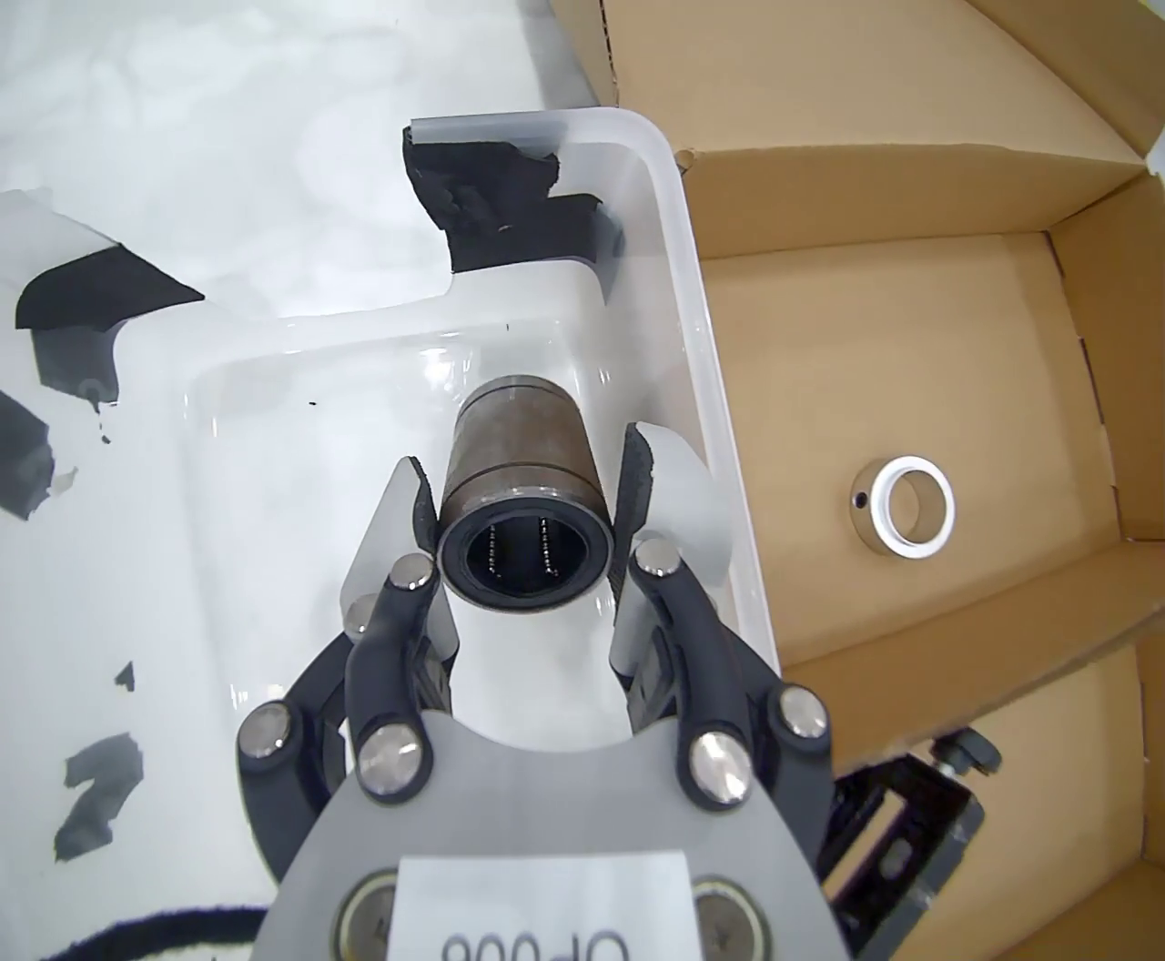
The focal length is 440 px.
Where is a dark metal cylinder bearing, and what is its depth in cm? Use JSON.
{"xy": [516, 474], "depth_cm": 10.9}
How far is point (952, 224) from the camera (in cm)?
21.7
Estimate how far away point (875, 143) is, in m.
0.156
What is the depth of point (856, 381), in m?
0.216
